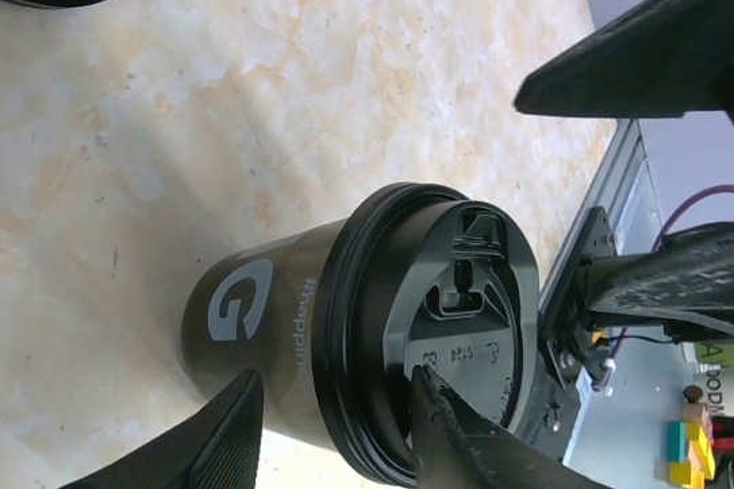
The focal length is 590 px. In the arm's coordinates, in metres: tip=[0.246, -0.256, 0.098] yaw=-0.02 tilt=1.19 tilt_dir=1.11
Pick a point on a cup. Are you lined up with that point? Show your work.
Cup: pixel (395, 291)
Going straight down, the gripper lands at: (335, 381)
Gap right in the picture ≈ 0.001 m
Gap up in the picture ≈ 0.022 m
Picture right, in the arm's axes = (cos(yaw), sin(yaw)) = (cos(-0.02), sin(-0.02)) = (1.000, -0.020)
Picture up, in the arm's axes = (-sin(yaw), cos(yaw)) = (0.020, 1.000)
Move = gap right × picture right + gap up × picture up = 0.001 × (1.000, -0.020) + 0.022 × (0.020, 1.000) = (0.001, 0.022) m
Goal = tip + move = (0.246, -0.256) + (0.001, 0.022) = (0.247, -0.234) m
Length of the move = √(0.001² + 0.022²) = 0.022 m
Lined up (within 0.02 m)? 0.022 ≥ 0.02, so no
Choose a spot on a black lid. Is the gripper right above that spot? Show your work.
Black lid: pixel (431, 285)
Going straight down, the gripper lands at: (335, 381)
Gap right in the picture ≈ 0.015 m
Gap up in the picture ≈ 0.024 m
Picture right, in the arm's axes = (cos(yaw), sin(yaw)) = (cos(-0.02), sin(-0.02)) = (1.000, -0.020)
Picture up, in the arm's axes = (-sin(yaw), cos(yaw)) = (0.020, 1.000)
Move = gap right × picture right + gap up × picture up = 0.015 × (1.000, -0.020) + 0.024 × (0.020, 1.000) = (0.015, 0.024) m
Goal = tip + move = (0.246, -0.256) + (0.015, 0.024) = (0.261, -0.232) m
Length of the move = √(0.015² + 0.024²) = 0.028 m
Lined up (within 0.02 m)? 0.028 ≥ 0.02, so no
